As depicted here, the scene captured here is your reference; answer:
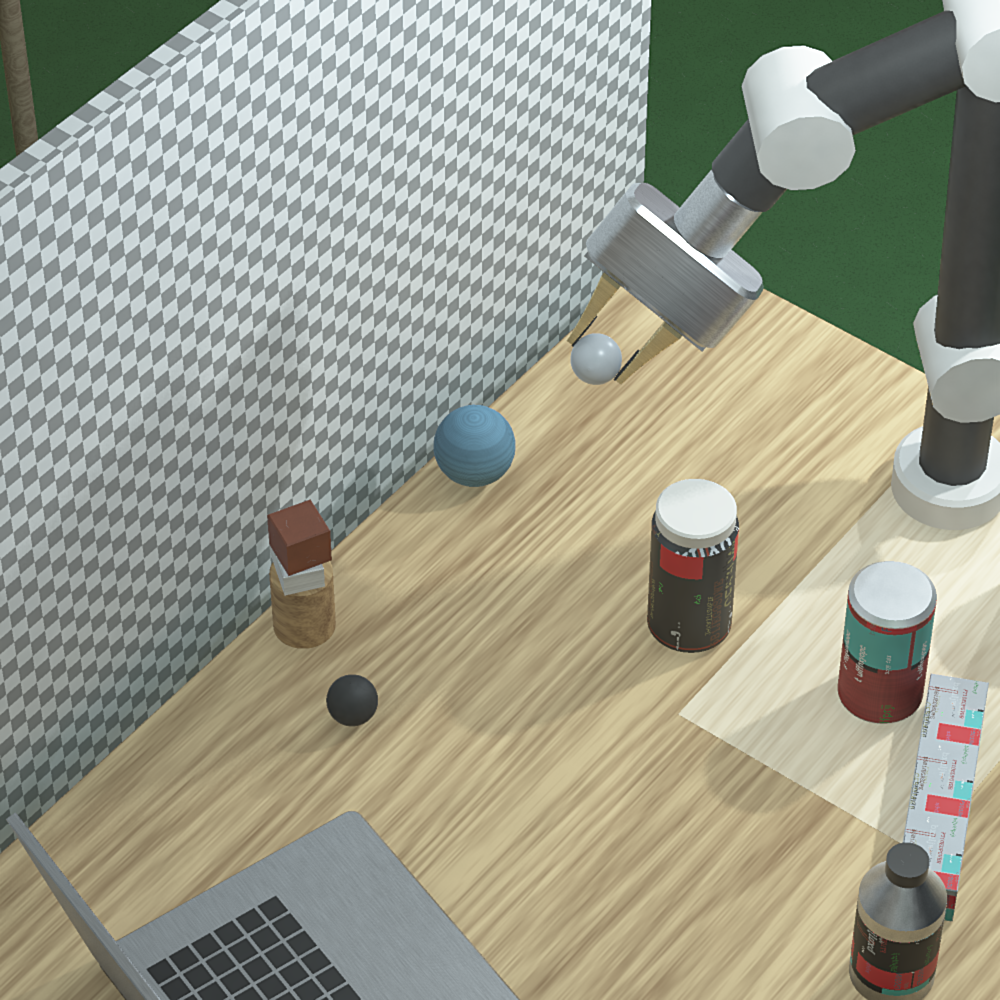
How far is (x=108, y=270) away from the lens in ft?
7.86

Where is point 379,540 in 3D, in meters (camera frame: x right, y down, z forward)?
(-0.097, 0.033, 2.784)

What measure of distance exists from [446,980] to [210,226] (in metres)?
0.56

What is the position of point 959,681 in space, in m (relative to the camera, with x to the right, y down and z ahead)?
(0.349, 0.138, 2.635)

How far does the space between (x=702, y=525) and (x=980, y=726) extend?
258 mm

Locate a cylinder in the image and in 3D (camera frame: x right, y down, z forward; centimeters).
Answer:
[303,612], at (-15.2, 8.7, 267.4)

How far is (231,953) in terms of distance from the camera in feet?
8.20

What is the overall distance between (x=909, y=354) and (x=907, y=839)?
161.2 cm

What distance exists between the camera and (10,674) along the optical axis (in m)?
2.54

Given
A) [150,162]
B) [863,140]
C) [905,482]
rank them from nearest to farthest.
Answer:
[150,162] < [905,482] < [863,140]

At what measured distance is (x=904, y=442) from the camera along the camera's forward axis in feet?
9.21

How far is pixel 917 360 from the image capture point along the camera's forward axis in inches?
160.40

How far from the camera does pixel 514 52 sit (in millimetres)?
2718

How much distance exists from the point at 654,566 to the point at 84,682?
443 millimetres

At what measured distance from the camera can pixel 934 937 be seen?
2.44 m

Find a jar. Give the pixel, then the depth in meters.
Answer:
[692,566], 2.622 meters

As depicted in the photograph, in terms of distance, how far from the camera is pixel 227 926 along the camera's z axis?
2.52 metres

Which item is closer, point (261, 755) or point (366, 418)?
point (261, 755)

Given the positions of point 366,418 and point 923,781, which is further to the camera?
point 366,418
